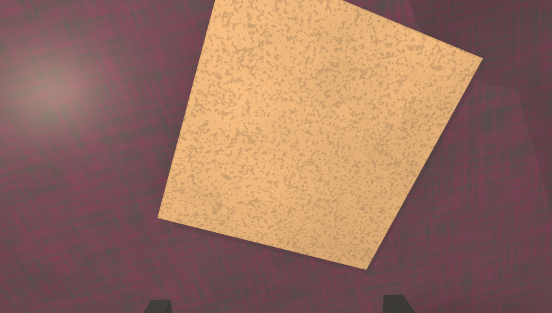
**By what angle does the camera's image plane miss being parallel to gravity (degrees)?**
67

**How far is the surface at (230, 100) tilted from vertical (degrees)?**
90

